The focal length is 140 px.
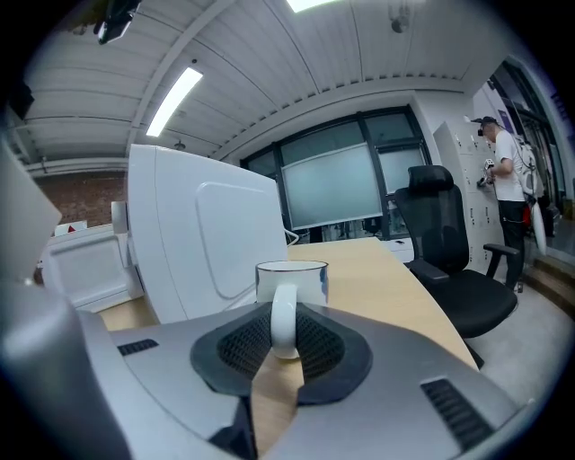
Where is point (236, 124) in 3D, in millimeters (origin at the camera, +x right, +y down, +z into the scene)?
(-905, -2059, 2038)

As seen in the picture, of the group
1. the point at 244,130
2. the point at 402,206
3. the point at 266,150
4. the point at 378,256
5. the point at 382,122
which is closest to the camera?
the point at 378,256

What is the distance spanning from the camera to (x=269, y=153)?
8.835 feet

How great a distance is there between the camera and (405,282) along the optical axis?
0.675ft

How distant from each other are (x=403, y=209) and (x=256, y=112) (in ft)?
8.547

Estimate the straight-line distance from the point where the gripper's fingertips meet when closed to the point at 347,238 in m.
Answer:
2.493

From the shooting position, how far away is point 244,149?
253.3 cm

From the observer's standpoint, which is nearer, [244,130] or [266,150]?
[244,130]

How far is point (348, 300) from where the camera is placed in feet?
0.679

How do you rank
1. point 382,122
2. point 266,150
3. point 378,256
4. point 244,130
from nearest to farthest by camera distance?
point 378,256 < point 382,122 < point 244,130 < point 266,150

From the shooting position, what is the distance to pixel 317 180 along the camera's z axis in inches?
92.12

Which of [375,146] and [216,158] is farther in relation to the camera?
[216,158]

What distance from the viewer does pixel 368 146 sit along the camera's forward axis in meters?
1.827

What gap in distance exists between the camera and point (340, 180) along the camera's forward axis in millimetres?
2168

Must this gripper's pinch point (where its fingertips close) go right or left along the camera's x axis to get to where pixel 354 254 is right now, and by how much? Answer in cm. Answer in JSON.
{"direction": "right", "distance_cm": 24.5}

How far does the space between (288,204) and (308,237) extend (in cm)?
76.1

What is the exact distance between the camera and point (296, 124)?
201.3 centimetres

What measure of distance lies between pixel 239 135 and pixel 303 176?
159.8 centimetres

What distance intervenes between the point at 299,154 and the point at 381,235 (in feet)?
6.978

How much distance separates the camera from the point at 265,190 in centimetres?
29.7

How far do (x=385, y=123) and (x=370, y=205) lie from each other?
152.0 cm

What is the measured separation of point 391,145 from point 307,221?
6.473 feet

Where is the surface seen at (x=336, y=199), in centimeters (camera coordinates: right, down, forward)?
(88.7, -63.8, 225.8)

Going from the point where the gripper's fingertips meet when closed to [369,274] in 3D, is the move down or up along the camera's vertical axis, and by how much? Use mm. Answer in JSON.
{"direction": "down", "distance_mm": 37}

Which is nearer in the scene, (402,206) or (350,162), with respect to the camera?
(402,206)

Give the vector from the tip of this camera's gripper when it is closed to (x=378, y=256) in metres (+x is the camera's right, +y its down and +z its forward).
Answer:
(0.297, 0.012, 0.269)

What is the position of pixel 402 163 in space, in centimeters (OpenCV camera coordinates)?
(188.8, -115.4, 164.8)
